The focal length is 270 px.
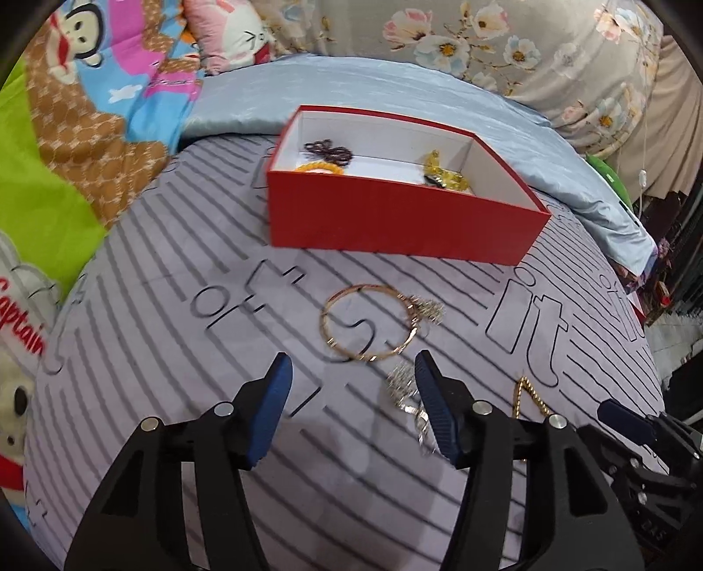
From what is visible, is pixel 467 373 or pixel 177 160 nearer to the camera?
pixel 467 373

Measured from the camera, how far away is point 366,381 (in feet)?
0.48

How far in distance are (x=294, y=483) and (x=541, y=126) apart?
4.320 feet

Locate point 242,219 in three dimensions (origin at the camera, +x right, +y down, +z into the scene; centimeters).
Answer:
(-9.4, -5.7, 21.6)

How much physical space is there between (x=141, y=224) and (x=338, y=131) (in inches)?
9.60

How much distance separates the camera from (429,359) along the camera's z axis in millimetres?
109

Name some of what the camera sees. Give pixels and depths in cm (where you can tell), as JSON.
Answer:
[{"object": "red box", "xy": [396, 220], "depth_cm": 18.4}, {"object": "gold bead bracelet", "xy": [533, 394]}, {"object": "orange band", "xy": [319, 166]}, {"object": "floral cushion", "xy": [505, 48]}, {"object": "silver brooch", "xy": [407, 391], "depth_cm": 14.6}, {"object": "light blue pillow", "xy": [352, 92], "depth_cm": 42.6}]

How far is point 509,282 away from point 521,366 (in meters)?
0.08

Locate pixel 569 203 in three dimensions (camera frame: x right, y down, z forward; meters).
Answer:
(0.412, -0.154, 0.370)

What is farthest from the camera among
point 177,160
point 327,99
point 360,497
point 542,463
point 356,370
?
point 327,99

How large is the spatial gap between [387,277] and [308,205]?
3.01 inches

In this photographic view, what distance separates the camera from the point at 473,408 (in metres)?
0.07

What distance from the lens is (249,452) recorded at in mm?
60

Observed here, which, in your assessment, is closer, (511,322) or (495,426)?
(495,426)

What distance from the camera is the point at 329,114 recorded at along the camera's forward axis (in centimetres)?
27.3

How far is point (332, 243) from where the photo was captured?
201mm

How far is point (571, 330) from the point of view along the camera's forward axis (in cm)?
18.8

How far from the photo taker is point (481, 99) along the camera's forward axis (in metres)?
0.71
